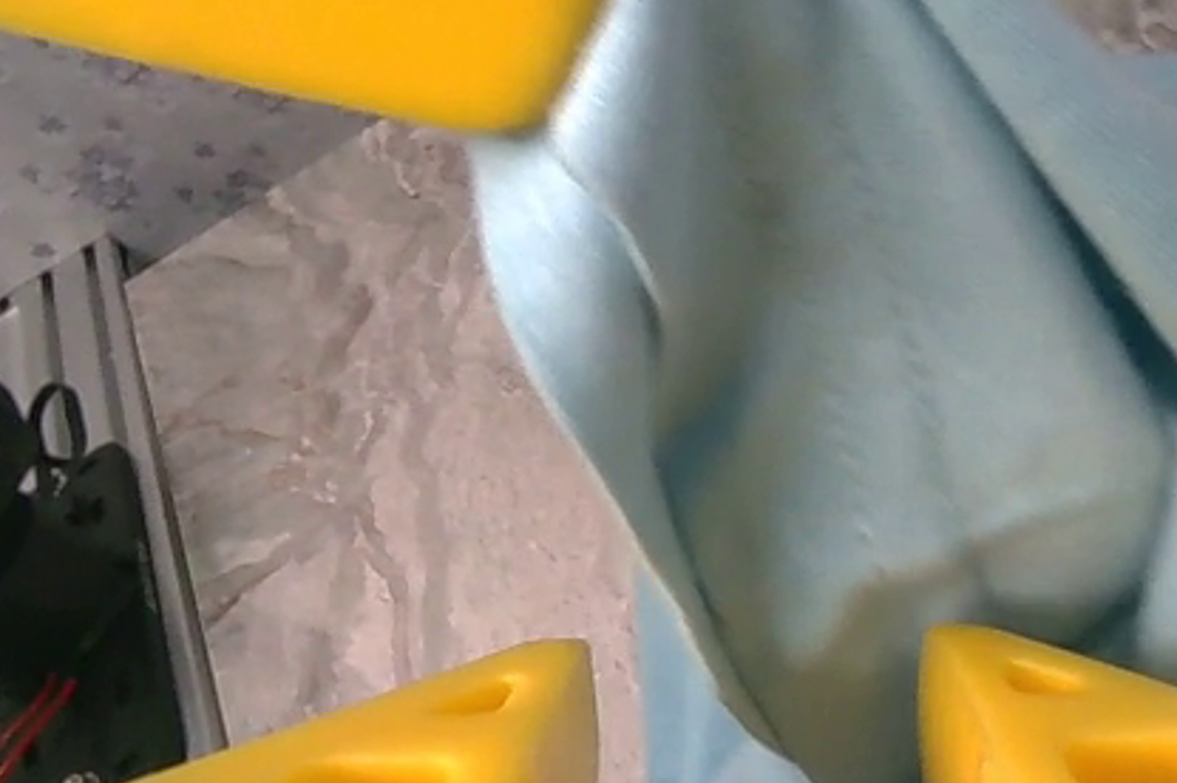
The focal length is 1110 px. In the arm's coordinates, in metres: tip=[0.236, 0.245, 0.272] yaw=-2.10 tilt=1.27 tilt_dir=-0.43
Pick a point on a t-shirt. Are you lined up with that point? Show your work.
T-shirt: pixel (883, 347)
Where the gripper would land, going straight down: (756, 684)
Offset right in the picture ~ 0.017 m
Offset up in the picture ~ 0.013 m
Picture right, in the arm's axes = (cos(yaw), sin(yaw)) = (cos(-2.10), sin(-2.10)) = (-0.505, -0.863)
Picture up, in the arm's axes = (-sin(yaw), cos(yaw)) = (0.863, -0.505)
Move = offset right * picture right + offset up * picture up = 0.017 * (-0.505, -0.863) + 0.013 * (0.863, -0.505) = (0.003, -0.021) m
Target = tip + move = (0.236, 0.245) + (0.003, -0.021) = (0.239, 0.224) m
Distance to move = sqrt(0.003**2 + (-0.021)**2) = 0.021 m
Lined up (within 0.02 m)? 0.021 >= 0.02, so no
